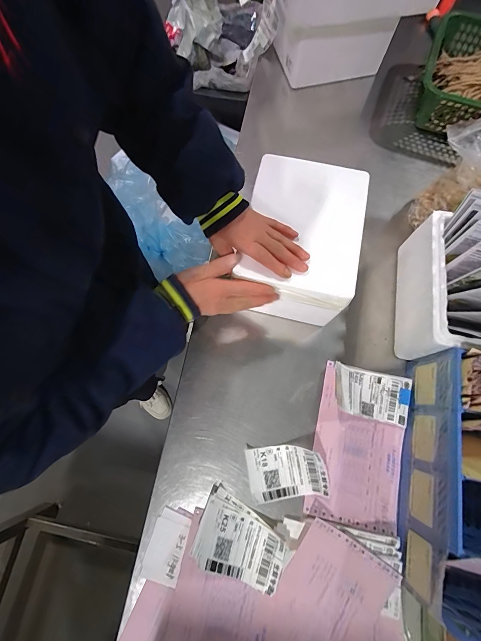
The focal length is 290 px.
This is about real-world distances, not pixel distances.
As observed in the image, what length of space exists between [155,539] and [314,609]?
0.242 metres

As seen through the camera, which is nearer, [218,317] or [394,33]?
[218,317]

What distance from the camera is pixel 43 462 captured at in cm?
32.2

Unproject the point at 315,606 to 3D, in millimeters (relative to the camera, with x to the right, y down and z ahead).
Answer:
(104, 397, 404)

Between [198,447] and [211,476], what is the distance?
0.048m

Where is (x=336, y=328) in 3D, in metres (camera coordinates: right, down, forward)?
(0.172, 0.015, 0.523)

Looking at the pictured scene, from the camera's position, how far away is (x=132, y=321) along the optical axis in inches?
13.92

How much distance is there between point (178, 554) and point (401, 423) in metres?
0.392

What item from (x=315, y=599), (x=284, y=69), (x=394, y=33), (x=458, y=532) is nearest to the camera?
(x=458, y=532)

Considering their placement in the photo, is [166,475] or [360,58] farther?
[360,58]

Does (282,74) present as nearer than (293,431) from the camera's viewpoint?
No

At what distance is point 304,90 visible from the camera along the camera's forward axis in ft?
2.317

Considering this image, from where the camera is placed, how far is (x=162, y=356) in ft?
1.225

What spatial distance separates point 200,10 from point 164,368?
1.242 m

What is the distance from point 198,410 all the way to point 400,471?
329mm

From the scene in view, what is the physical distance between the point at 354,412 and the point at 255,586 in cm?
28.6

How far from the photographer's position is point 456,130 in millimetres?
444

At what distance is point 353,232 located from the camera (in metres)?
0.423

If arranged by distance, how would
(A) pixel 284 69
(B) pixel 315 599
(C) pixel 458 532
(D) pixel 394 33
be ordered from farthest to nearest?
(A) pixel 284 69
(D) pixel 394 33
(B) pixel 315 599
(C) pixel 458 532

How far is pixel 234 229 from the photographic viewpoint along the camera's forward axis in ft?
1.243

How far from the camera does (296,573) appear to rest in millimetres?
410

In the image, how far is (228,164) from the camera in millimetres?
349

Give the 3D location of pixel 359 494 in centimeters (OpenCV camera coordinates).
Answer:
(18.4, 26.9, 45.0)
